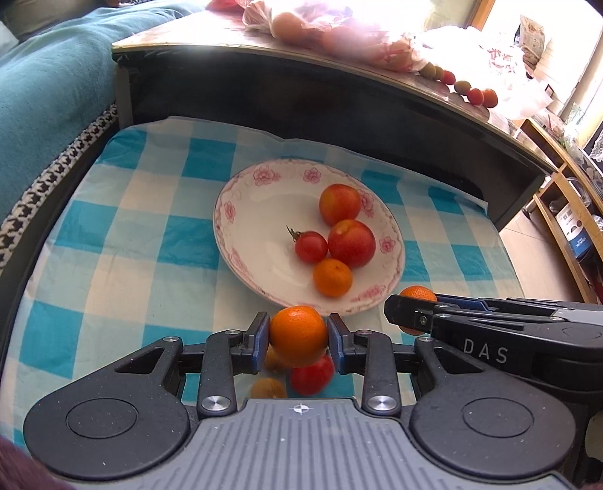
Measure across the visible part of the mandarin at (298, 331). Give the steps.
Physical size ≈ 3.3 cm
Opposite edges: (298, 305), (298, 368)
Size in the image = 368 - 305 = 63 px
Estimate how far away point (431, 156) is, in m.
0.342
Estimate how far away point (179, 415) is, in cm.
5.3
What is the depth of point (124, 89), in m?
0.235
